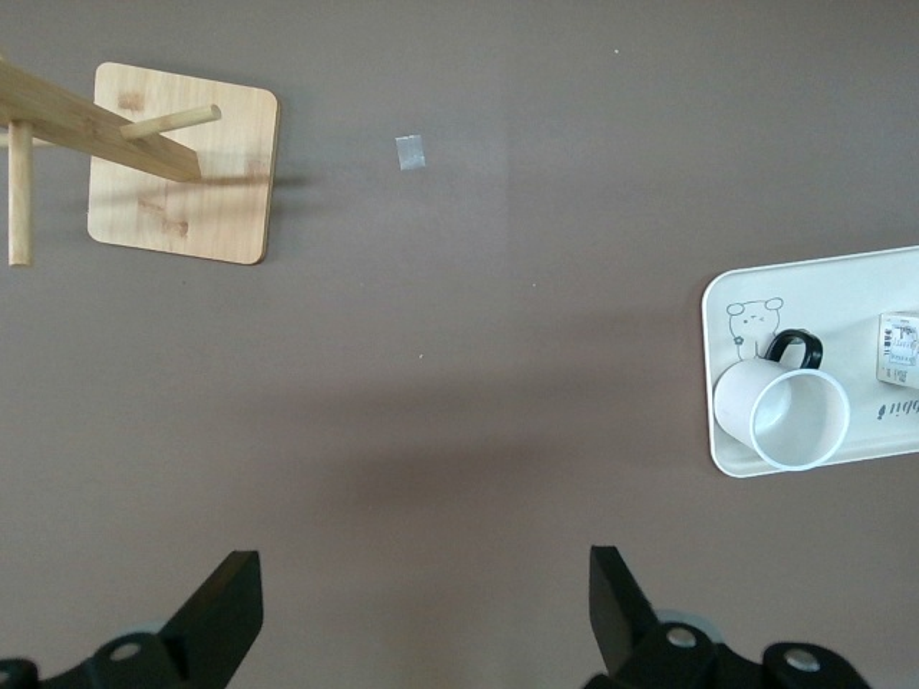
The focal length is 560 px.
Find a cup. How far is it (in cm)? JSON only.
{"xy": [790, 415], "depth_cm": 57.6}
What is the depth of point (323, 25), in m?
0.505
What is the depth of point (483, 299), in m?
0.549
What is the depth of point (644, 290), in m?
0.557
